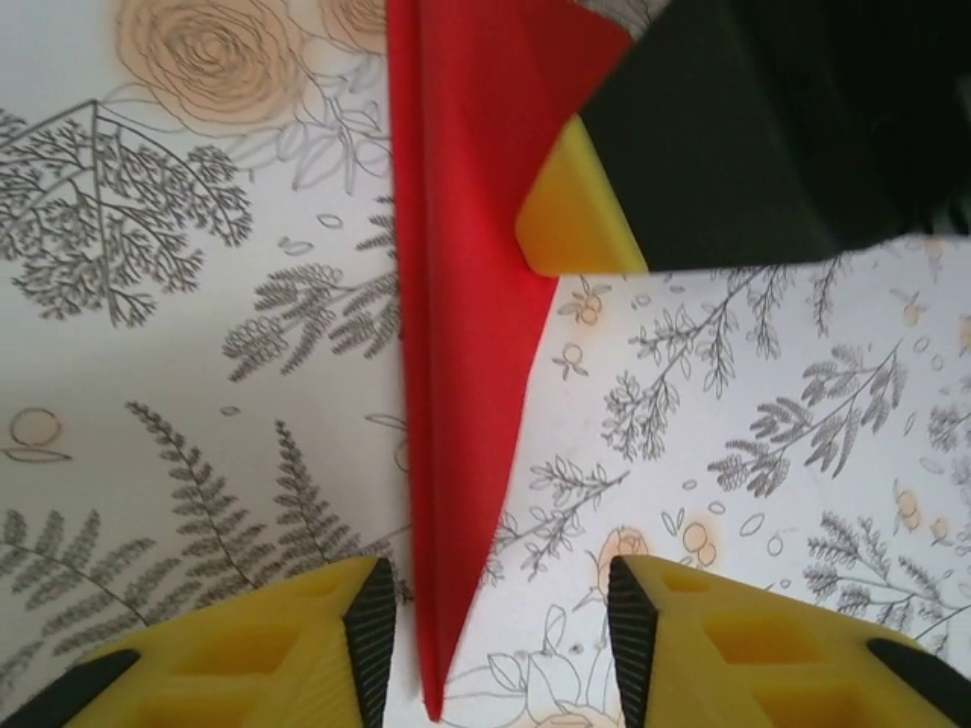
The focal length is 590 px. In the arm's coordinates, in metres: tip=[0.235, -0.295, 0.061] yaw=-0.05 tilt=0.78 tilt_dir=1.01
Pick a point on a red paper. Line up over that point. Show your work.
Red paper: at (490, 75)
Spot straight below the gripper: (415, 554)
Error right in the image: about 0.018 m
Error up in the image: about 0.126 m
Image right, in the arm's axes = (cos(yaw), sin(yaw)) = (cos(-0.05), sin(-0.05)) = (0.999, -0.050)
Image up, in the arm's axes = (-sin(yaw), cos(yaw)) = (0.050, 0.999)
Move = error right * image right + error up * image up = 0.018 * (0.999, -0.050) + 0.126 * (0.050, 0.999) = (0.024, 0.125) m
Target = tip + move = (0.235, -0.295) + (0.024, 0.125) = (0.259, -0.170) m
Distance to move = sqrt(0.024^2 + 0.125^2) = 0.127 m
Lined up before moving (within 0.02 m)? 0.127 >= 0.02, so no
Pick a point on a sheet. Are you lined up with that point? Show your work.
Sheet: at (760, 428)
Spot straight below the gripper: (415, 554)
Error right in the image: about 0.114 m
Error up in the image: about 0.032 m
Image right, in the arm's axes = (cos(yaw), sin(yaw)) = (cos(-0.05), sin(-0.05)) = (0.999, -0.050)
Image up, in the arm's axes = (-sin(yaw), cos(yaw)) = (0.050, 0.999)
Move = error right * image right + error up * image up = 0.114 * (0.999, -0.050) + 0.032 * (0.050, 0.999) = (0.115, 0.026) m
Target = tip + move = (0.235, -0.295) + (0.115, 0.026) = (0.350, -0.269) m
Distance to move = sqrt(0.115^2 + 0.026^2) = 0.118 m
Lined up (within 0.02 m)? 0.118 >= 0.02, so no
